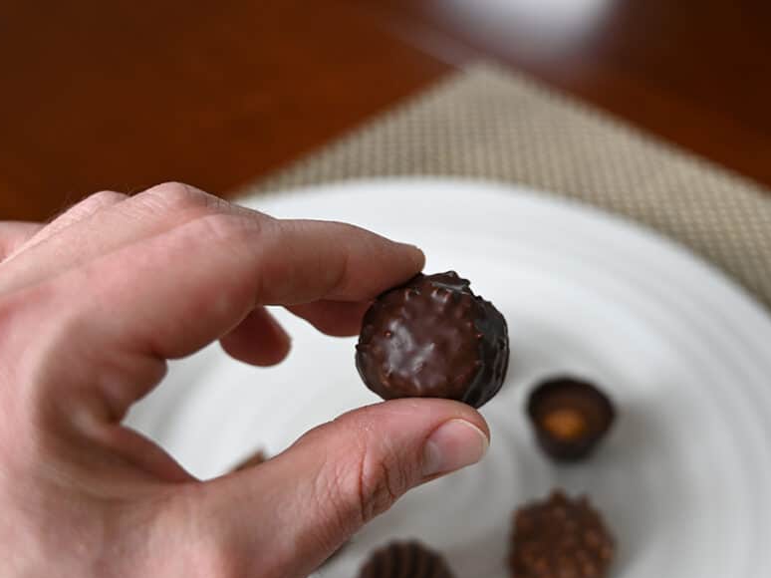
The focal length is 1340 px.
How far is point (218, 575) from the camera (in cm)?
25.3
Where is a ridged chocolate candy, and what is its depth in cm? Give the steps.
Position in the image: (433, 342)
Opposite edges: (360, 337), (508, 347)
Size in pixels = sqrt((508 - 360)^2 + (347 - 337)^2) = 148 px
Real size: about 3.2 cm
Distance = focal length * real size / size in pixels = 1340 * 3.2 / 148 = 29.0 cm
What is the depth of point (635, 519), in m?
0.362
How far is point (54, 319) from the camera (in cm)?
24.9
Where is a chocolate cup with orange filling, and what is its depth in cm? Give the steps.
Position in the image: (569, 418)
Opposite edges: (530, 394), (604, 436)
Size in pixels = sqrt((604 - 530)^2 + (436 - 394)^2) = 85 px
Real size: about 2.4 cm
Distance = focal length * real size / size in pixels = 1340 * 2.4 / 85 = 37.8 cm
